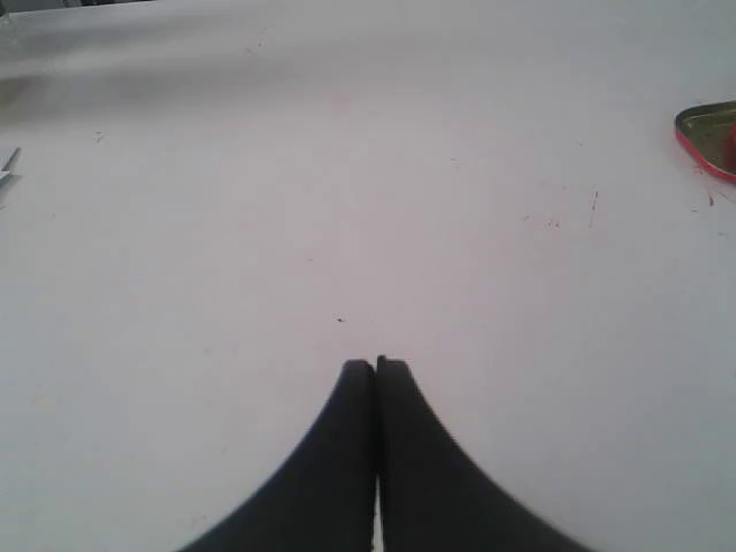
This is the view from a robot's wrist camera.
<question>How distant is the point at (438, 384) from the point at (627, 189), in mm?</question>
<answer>Approximately 187 millimeters.</answer>
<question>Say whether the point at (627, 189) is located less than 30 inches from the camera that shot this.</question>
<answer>Yes.</answer>
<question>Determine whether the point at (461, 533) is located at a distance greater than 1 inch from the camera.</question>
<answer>Yes.</answer>
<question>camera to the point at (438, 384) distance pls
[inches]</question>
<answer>Approximately 10.4 inches.</answer>
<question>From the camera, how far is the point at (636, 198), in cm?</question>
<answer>Approximately 34.7 centimeters.</answer>
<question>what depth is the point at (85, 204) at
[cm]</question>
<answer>Approximately 39.2 centimeters.</answer>
